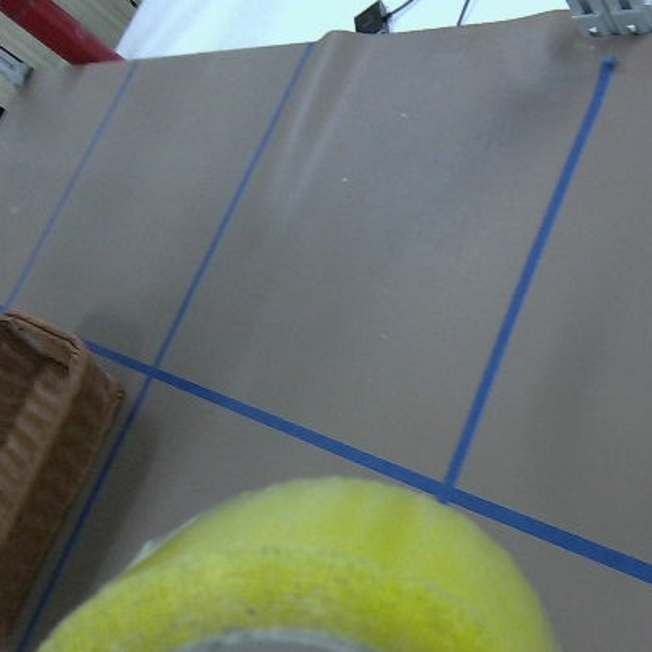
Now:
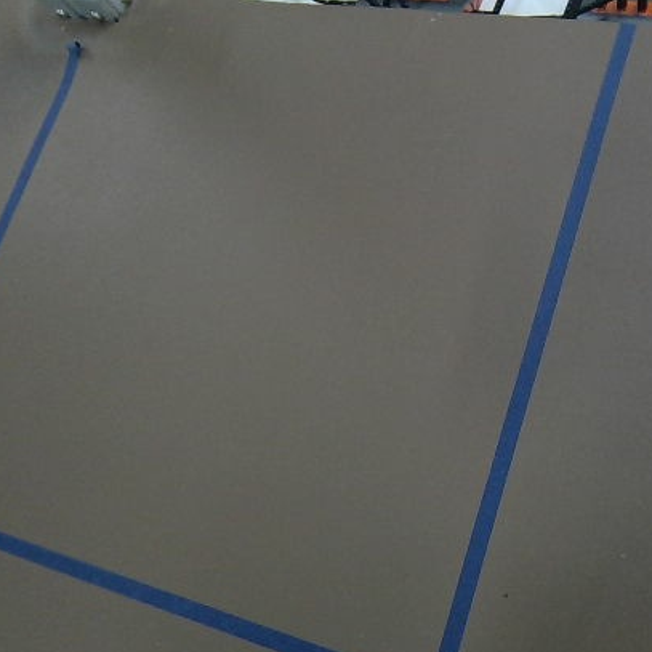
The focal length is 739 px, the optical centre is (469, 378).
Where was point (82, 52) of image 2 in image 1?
[614, 65]
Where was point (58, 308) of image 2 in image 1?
[616, 312]
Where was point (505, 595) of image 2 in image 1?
out of view
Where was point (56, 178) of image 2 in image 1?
[601, 189]
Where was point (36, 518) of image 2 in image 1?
[611, 523]
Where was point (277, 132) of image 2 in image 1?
out of view
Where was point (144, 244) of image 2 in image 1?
out of view
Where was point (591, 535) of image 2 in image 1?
out of view
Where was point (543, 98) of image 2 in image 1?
out of view
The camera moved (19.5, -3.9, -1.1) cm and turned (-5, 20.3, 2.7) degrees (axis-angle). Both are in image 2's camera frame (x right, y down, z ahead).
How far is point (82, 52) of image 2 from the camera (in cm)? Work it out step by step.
Match in image 1: (614, 65)
Lens distortion: small
Without the rotation = (614, 65) rotated by (5, -20.3, -2.7) degrees = (333, -14)
Parallax in x = 333 - 82 = 251 px
Pixels from centre = 333 - 469 = -136 px
Depth = (focal length × move right - pixels from centre × move ahead) / parallax = (739 × 19.5 - (-136) × (-1.1)) / 251 = (14410.5 - 149.6) / 251 = 14260.9 / 251 = 56.8 cm
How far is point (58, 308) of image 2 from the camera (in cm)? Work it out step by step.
Match in image 1: (616, 312)
Lens distortion: small
Without the rotation = (616, 312) rotated by (5, -20.3, -2.7) degrees = (347, 246)
Parallax in x = 347 - 58 = 289 px
Pixels from centre = 347 - 469 = -122 px
Depth = (focal length × move right - pixels from centre × move ahead) / parallax = (739 × 19.5 - (-122) × (-1.1)) / 289 = (14410.5 - 134.2) / 289 = 14276.3 / 289 = 49.4 cm
